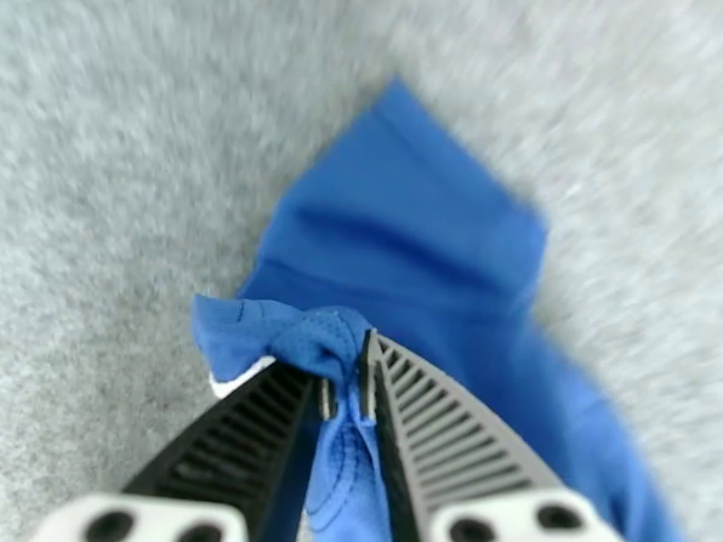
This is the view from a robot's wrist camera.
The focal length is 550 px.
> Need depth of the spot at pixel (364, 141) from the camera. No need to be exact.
About 249 mm.
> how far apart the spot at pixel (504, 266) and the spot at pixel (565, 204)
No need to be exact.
About 51 mm.
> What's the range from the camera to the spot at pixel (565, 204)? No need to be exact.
About 268 mm.
